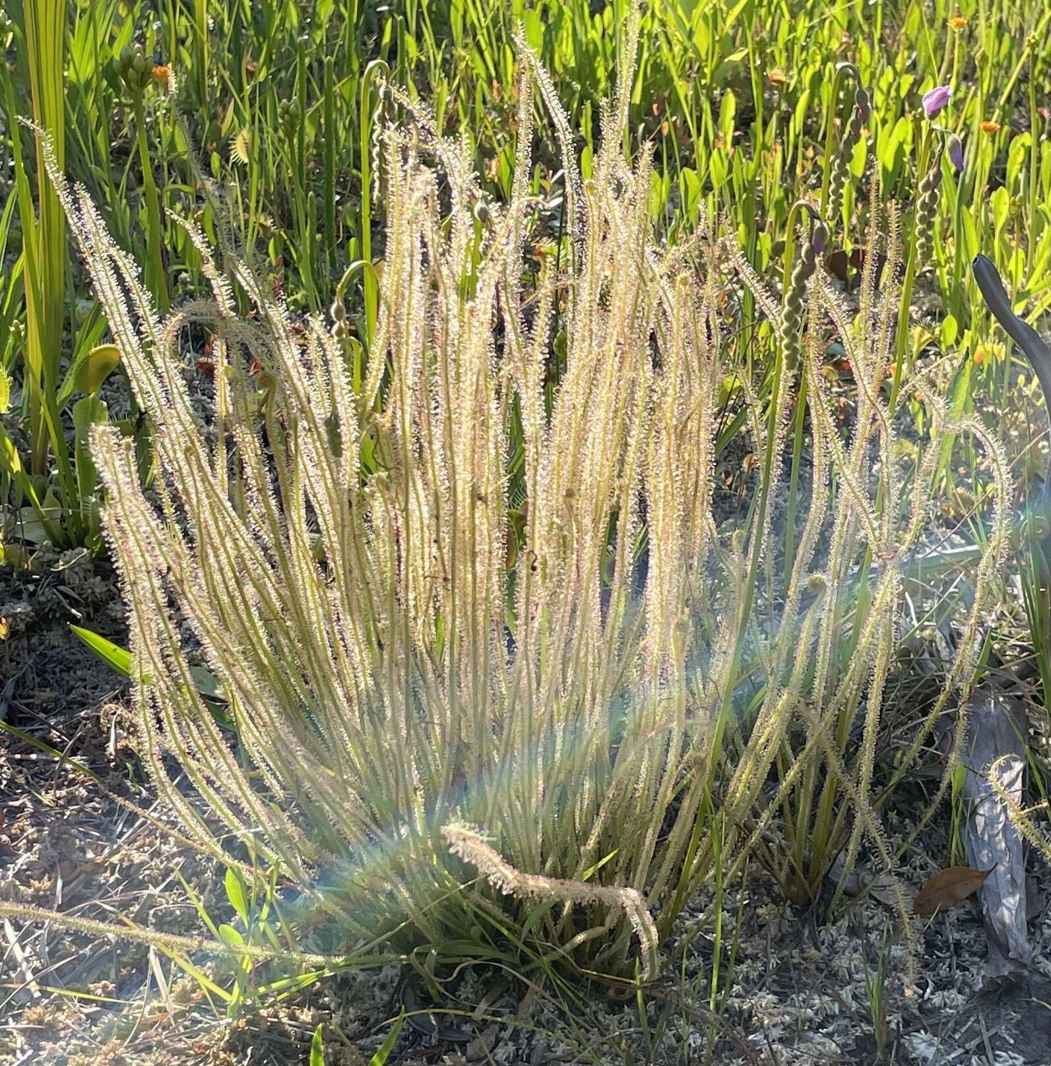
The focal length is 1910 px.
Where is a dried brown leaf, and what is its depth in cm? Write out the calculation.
Position in the image: (949, 889)
Edge pixels: (912, 908), (993, 867)
Span in the image = sqrt((993 - 912)**2 + (908 - 867)**2) = 91 px
Actual span ~ 3.7 cm
Distance = focal length * actual span / span in the image = 1910 * 3.7 / 91 = 77.7 cm
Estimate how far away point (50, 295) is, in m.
0.940
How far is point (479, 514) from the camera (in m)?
0.679
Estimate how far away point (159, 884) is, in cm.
80.3
